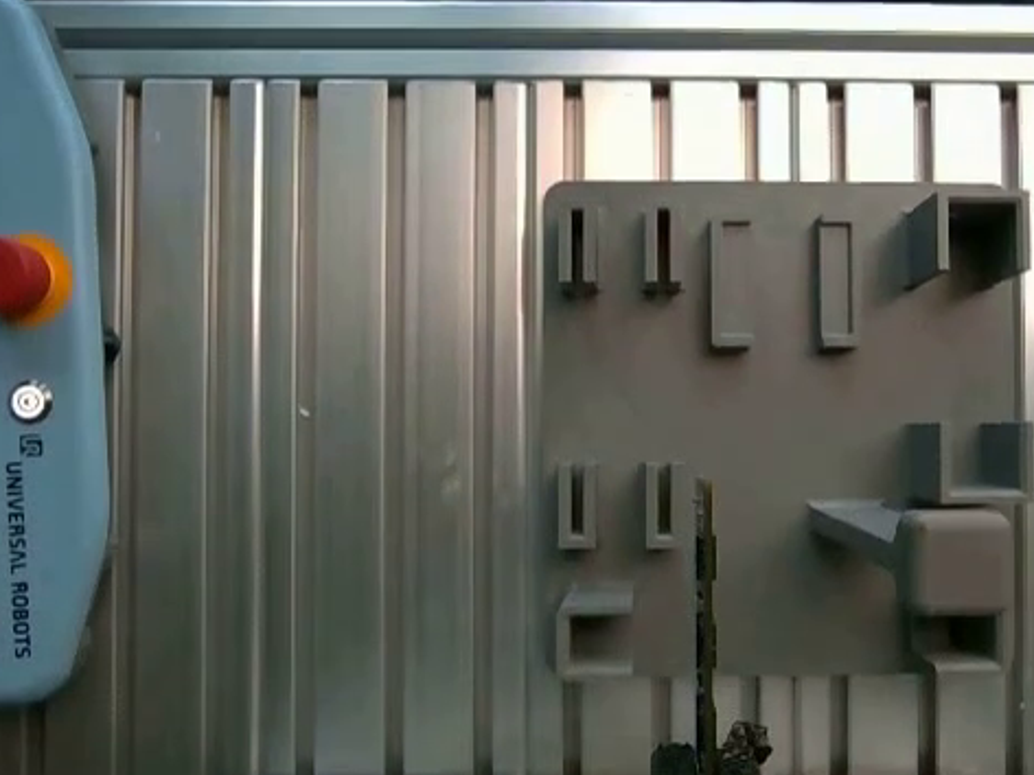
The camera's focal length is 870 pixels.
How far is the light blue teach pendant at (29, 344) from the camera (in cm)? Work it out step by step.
Physical size ≈ 28.1 cm
Edge pixels: (29, 7), (29, 699)
Size in pixels = 699 - 7 = 692 px
Distance = focal length * physical size / size in pixels = 870 * 28.1 / 692 = 35.3 cm
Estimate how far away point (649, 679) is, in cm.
38.3
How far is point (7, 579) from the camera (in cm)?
34.5
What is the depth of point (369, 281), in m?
0.383
